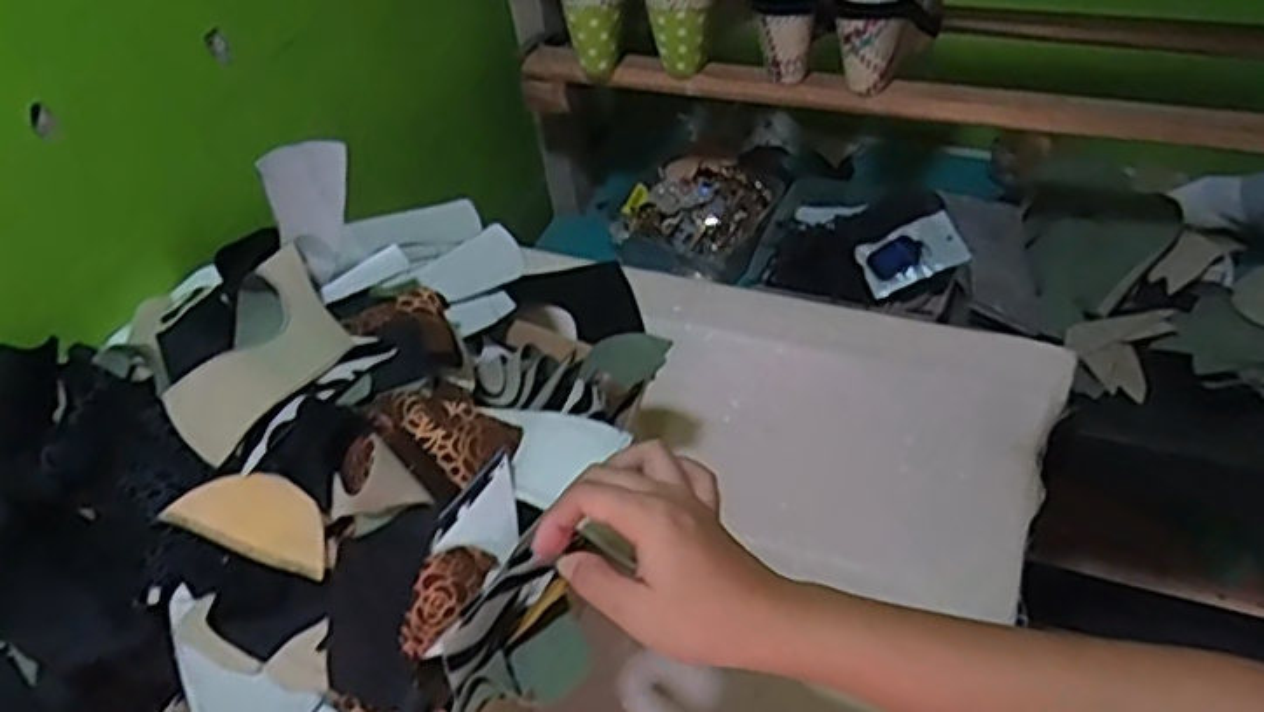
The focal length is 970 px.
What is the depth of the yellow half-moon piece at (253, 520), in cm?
54.8
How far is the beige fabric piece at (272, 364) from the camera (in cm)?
59.2
